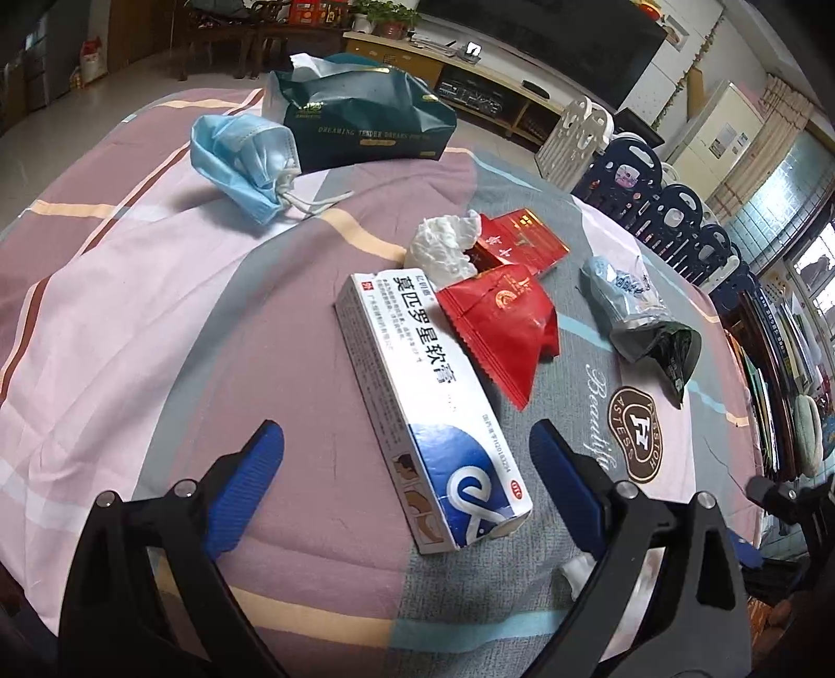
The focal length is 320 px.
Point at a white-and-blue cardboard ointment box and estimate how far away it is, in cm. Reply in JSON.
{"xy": [459, 483], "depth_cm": 11.6}
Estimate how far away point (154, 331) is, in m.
0.110
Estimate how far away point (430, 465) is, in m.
0.117
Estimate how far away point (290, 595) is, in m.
0.089
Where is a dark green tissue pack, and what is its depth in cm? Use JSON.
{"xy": [346, 113], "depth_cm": 19.1}
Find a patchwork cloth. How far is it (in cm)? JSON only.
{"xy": [160, 323], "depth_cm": 11.3}
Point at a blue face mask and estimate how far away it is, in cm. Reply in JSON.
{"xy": [248, 154], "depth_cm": 15.5}
